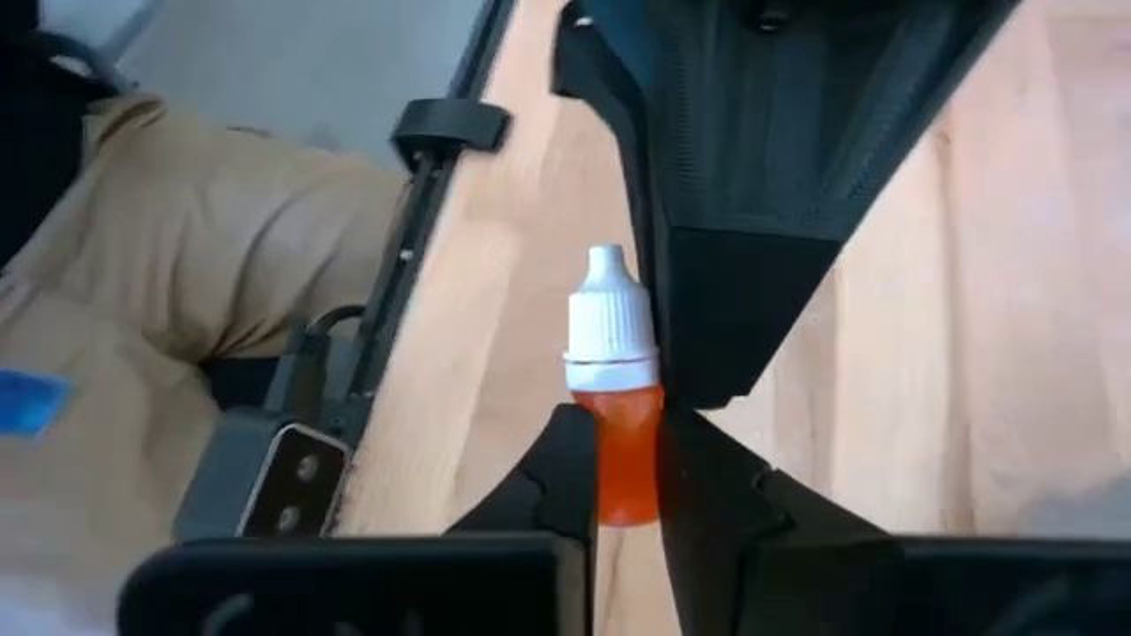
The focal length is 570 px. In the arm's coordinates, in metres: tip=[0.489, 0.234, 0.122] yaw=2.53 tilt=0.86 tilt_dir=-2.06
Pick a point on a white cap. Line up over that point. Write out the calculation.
White cap: pixel (610, 355)
Where the gripper would land: (624, 417)
Error right in the picture ~ -0.001 m
Error up in the picture ~ 0.003 m
Picture right, in the arm's axes = (cos(yaw), sin(yaw)) = (cos(2.53), sin(2.53)) = (-0.819, 0.574)
Picture up, in the arm's axes = (-sin(yaw), cos(yaw)) = (-0.574, -0.819)
Move = error right * picture right + error up * picture up = -0.001 * (-0.819, 0.574) + 0.003 * (-0.574, -0.819) = (-0.001, -0.003) m
Target = tip + move = (0.489, 0.234) + (-0.001, -0.003) = (0.488, 0.231) m
Distance to move = sqrt((-0.001)**2 + (-0.003)**2) = 0.003 m
Lined up before the move (within 0.02 m)? 0.003 < 0.02, so yes
